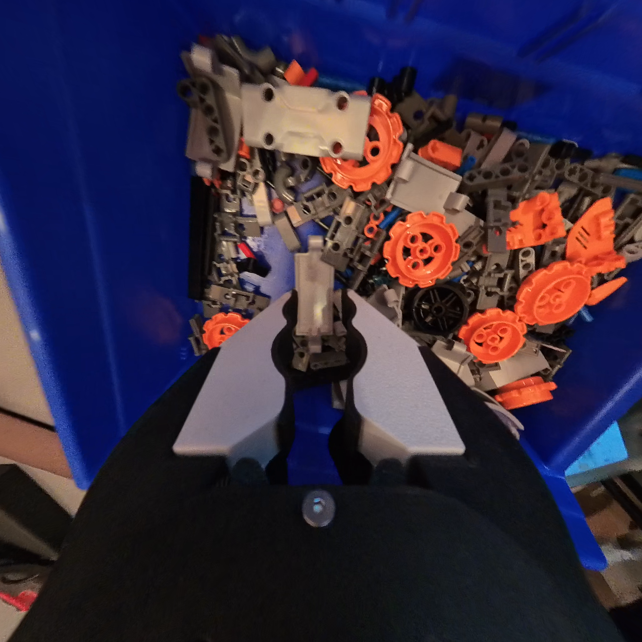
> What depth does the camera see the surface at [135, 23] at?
97 mm
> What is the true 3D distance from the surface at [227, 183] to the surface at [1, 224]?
97 mm
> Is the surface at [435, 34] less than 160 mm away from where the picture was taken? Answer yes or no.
Yes
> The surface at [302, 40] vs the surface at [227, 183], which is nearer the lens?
The surface at [302, 40]
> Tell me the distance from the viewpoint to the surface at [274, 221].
157 mm
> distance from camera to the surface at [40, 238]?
83 mm
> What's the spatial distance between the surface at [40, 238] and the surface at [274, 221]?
100 mm
